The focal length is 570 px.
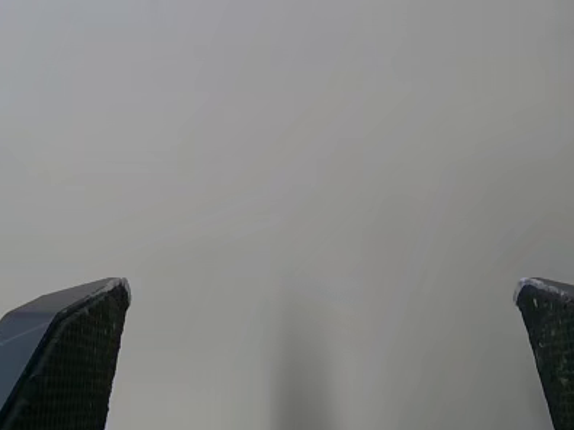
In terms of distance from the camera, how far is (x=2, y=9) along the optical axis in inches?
10.36

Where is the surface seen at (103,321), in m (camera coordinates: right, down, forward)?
(-0.029, 0.017, 0.087)

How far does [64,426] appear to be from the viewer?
0.226 feet

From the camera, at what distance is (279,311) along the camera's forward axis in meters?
0.171

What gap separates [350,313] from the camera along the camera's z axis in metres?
0.170

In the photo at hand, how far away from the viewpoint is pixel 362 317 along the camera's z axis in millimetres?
169

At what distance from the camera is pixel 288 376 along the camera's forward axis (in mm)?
161

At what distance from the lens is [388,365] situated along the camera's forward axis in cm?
16.1

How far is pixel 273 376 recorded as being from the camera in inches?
6.35

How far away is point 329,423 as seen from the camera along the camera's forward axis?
0.506 ft

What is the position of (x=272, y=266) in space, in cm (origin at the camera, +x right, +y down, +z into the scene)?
(-0.5, 1.6, 17.9)
